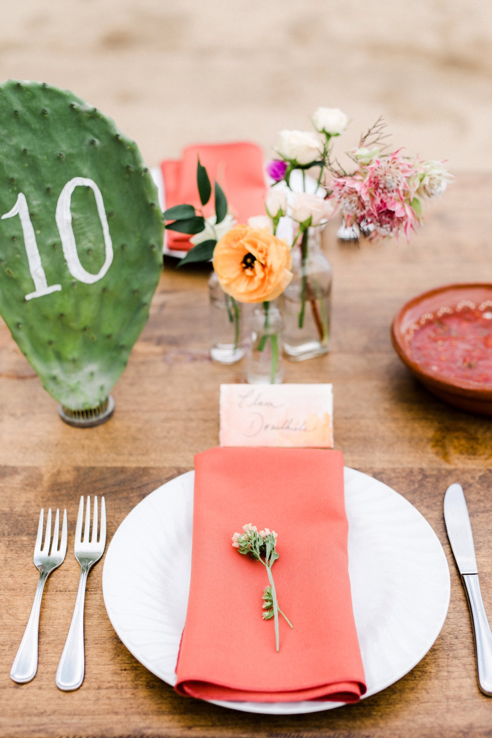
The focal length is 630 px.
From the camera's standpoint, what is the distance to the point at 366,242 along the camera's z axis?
135 centimetres

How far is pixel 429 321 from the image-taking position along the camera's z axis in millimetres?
1038

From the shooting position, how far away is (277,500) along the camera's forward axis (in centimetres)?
72

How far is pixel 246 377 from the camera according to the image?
1.00 meters

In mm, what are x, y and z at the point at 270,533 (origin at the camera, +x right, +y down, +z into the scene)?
(27, 176, 672)

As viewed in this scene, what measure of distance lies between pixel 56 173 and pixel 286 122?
11.2 ft

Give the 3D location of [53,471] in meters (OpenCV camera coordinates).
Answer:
(-0.26, 0.14, 0.84)

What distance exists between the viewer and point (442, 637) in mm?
622

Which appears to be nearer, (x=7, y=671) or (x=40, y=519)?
(x=7, y=671)

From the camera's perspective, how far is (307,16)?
5461mm

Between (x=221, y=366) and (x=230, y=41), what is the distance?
4.89 m

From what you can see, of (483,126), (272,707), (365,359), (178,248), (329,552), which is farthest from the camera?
(483,126)

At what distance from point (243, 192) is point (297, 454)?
0.78m

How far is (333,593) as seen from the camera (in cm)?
60

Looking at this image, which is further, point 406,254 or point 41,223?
point 406,254

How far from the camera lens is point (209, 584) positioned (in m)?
0.62

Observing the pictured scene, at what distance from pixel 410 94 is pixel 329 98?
55 cm

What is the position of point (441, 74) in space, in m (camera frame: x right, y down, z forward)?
(1.43, -2.15, 4.57)

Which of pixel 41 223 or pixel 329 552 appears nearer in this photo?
pixel 329 552

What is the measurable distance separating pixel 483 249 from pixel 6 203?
954 mm

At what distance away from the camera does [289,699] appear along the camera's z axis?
1.73 ft

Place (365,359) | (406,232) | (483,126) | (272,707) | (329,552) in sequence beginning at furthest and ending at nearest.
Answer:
(483,126), (365,359), (406,232), (329,552), (272,707)

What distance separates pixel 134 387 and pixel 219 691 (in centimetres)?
54
